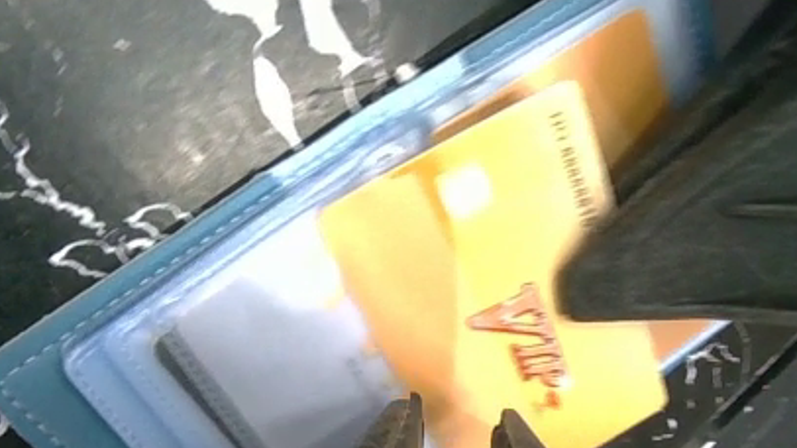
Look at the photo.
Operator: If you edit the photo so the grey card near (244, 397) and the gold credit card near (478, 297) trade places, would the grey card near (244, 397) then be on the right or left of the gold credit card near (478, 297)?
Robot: right
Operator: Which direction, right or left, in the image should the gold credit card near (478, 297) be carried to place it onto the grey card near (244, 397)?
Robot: left
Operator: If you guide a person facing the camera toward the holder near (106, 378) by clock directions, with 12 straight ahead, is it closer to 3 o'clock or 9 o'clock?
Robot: 3 o'clock
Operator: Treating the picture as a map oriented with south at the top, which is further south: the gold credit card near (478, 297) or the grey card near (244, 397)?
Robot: the gold credit card
